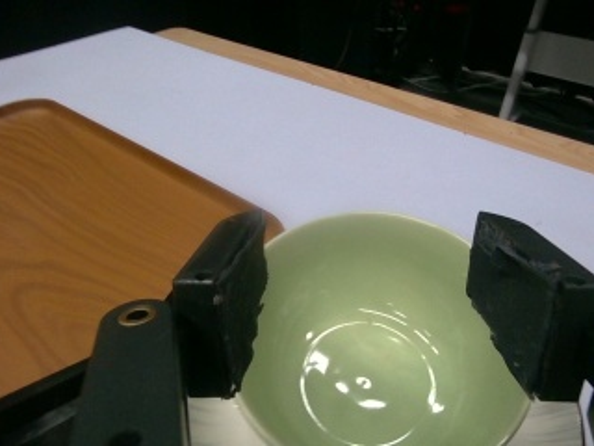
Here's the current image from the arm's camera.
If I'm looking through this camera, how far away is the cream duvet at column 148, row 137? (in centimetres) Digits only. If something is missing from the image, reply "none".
none
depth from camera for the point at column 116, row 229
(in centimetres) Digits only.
30.3
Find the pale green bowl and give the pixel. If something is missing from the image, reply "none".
column 381, row 326
